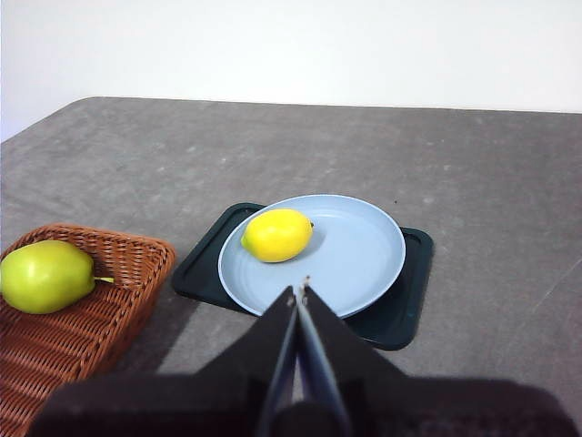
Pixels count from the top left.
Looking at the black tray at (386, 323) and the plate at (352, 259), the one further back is the plate.
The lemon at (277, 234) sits 43.1 cm from the camera.
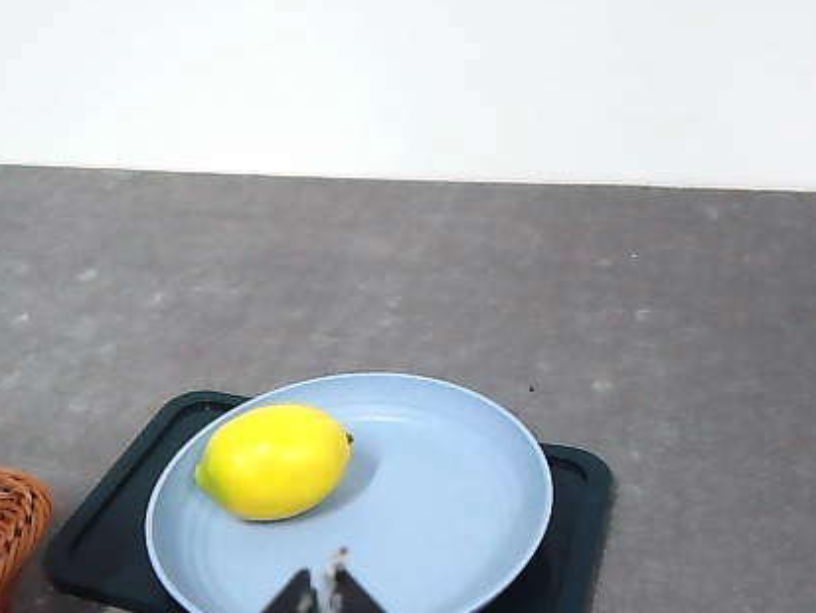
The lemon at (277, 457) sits 43.1 cm from the camera.
